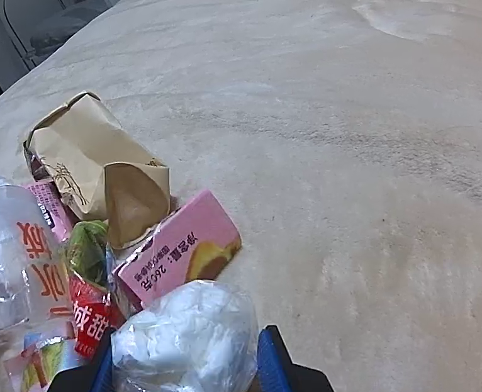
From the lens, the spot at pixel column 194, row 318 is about 0.106 m away.
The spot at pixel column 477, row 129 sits 0.217 m from the camera.
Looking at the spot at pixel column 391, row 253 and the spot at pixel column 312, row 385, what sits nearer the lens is the spot at pixel column 312, row 385.
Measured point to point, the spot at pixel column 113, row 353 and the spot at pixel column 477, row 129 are 0.243 m apart.
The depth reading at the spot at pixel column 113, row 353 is 0.100 m.
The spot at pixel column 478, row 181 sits 0.192 m from the camera.
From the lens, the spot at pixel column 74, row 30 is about 1.162 m away.
